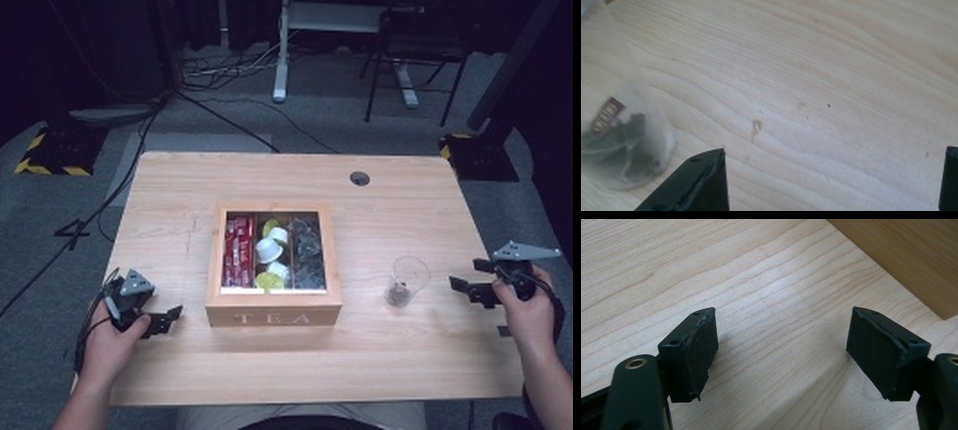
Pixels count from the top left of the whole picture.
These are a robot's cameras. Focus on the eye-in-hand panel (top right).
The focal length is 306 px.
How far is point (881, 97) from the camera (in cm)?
19.0
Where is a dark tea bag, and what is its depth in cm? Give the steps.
Position in the image: (618, 134)
Edge pixels: (584, 174), (663, 112)
Size in the image = sqrt((663 - 584)**2 + (174 - 112)**2) = 100 px
Physical size ~ 5.0 cm
Depth = focal length * physical size / size in the image = 306 * 5.0 / 100 = 15.3 cm
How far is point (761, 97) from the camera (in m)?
0.194
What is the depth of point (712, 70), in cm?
20.8
